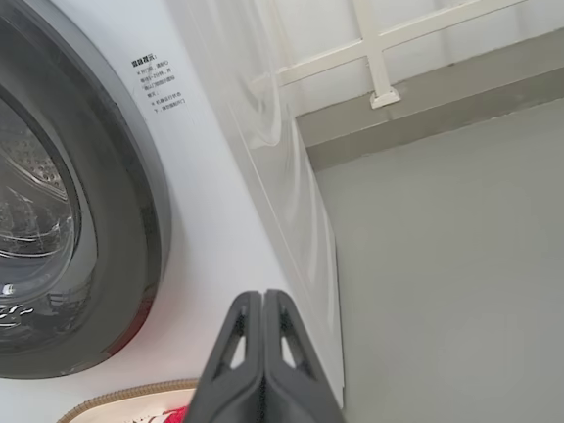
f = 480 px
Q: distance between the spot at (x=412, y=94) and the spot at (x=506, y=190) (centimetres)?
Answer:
Straight line: 45 centimetres.
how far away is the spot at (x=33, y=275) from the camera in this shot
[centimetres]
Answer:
Around 55 centimetres.
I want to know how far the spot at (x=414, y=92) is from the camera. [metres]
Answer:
Its depth is about 1.28 metres.
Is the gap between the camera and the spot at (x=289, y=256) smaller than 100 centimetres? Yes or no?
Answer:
yes
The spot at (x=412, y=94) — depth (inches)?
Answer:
Somewhere near 50 inches.
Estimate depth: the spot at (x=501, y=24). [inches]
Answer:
The depth is 50 inches.
